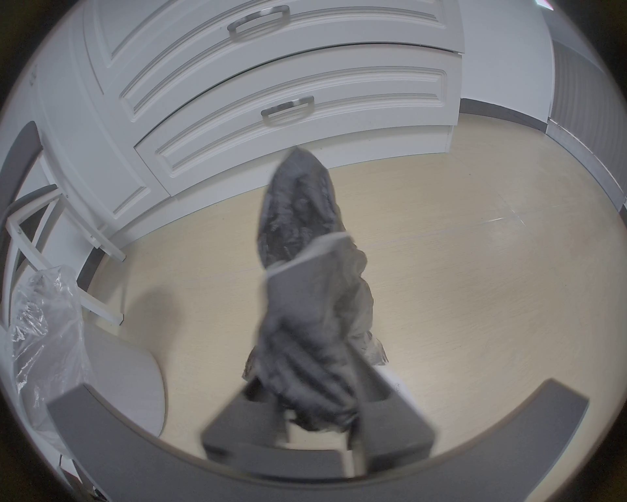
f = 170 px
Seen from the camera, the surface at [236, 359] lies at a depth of 18.6cm.
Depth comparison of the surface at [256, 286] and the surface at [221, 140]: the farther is the surface at [221, 140].
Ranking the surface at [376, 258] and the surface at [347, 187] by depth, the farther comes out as the surface at [347, 187].
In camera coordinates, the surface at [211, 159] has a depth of 33.9cm.
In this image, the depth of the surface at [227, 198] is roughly 44.5cm.
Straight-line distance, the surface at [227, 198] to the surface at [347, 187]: 33.6cm.
